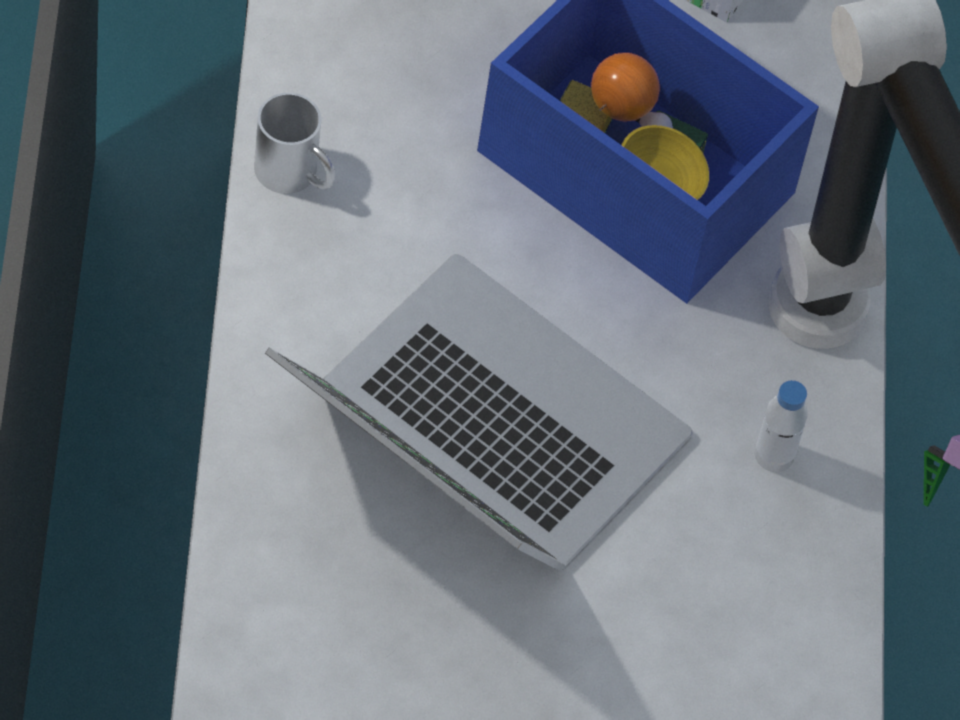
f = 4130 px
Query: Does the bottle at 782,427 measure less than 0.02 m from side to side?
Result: nope
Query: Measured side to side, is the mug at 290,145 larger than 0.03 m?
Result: yep
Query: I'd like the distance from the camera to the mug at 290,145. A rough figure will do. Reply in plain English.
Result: 4.5 m.
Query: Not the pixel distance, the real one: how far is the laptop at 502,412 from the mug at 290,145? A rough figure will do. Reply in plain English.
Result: They're about 0.4 m apart.
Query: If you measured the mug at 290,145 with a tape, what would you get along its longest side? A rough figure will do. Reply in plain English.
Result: It comes to about 0.1 m.
